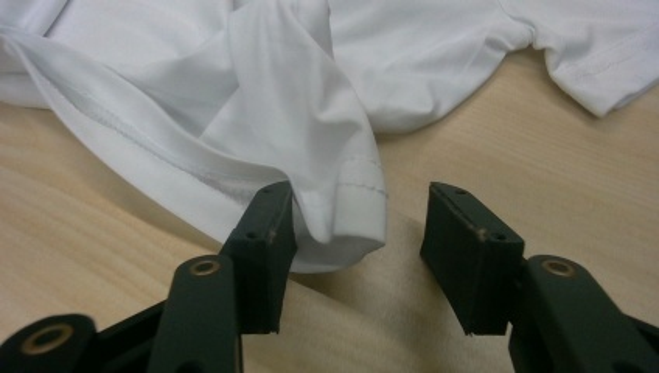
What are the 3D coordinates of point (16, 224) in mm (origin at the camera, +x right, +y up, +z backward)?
(-110, -14, -119)

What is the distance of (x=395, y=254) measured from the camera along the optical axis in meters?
0.114

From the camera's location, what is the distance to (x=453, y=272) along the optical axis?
7.9 cm

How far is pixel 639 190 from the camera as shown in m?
0.124

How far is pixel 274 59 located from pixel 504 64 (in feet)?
0.379

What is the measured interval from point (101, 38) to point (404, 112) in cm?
15.1

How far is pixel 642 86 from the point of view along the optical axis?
144 millimetres

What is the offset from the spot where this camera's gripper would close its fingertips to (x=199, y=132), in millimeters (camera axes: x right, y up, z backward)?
(-52, 25, -2)

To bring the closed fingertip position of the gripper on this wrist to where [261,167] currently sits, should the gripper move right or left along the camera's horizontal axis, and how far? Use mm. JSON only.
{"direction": "left", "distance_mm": 28}

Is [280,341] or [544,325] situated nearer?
[544,325]

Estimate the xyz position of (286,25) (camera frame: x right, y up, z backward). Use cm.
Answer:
(-1.2, 4.4, -9.2)

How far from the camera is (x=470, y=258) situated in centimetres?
7.2

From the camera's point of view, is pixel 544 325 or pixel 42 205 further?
pixel 42 205

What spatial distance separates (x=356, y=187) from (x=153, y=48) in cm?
13.0

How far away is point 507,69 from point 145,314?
16.7cm

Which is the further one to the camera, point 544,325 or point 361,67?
point 361,67

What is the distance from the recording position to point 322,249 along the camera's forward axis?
0.090 metres

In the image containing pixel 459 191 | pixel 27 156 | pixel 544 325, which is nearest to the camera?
pixel 544 325

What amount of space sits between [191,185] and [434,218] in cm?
7.2

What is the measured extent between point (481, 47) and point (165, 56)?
0.141m

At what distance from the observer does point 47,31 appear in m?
0.168

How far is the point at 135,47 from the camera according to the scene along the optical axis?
0.158m

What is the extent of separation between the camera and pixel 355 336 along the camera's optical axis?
0.101 m

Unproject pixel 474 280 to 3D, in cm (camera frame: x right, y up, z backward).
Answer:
(3.0, -2.0, -7.0)

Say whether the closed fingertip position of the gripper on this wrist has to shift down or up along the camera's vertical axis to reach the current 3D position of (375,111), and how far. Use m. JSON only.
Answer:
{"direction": "up", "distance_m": 0.036}

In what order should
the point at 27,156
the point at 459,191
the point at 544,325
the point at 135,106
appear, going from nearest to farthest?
1. the point at 544,325
2. the point at 459,191
3. the point at 135,106
4. the point at 27,156

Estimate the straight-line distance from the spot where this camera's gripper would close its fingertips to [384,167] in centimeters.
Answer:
2.6
